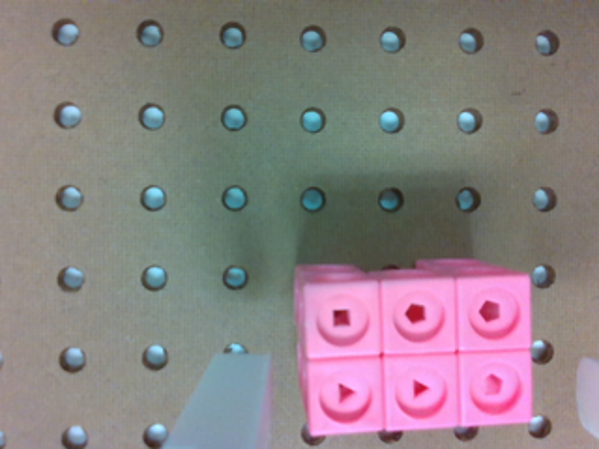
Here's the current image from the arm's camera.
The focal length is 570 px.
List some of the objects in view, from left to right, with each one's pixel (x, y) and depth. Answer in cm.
1. pink plastic block: [339, 395]; 15.0 cm
2. pink plastic block: [339, 315]; 15.2 cm
3. pink plastic block: [418, 305]; 15.3 cm
4. pink plastic block: [422, 391]; 15.2 cm
5. pink plastic block: [493, 311]; 15.4 cm
6. pink plastic block: [495, 388]; 15.5 cm

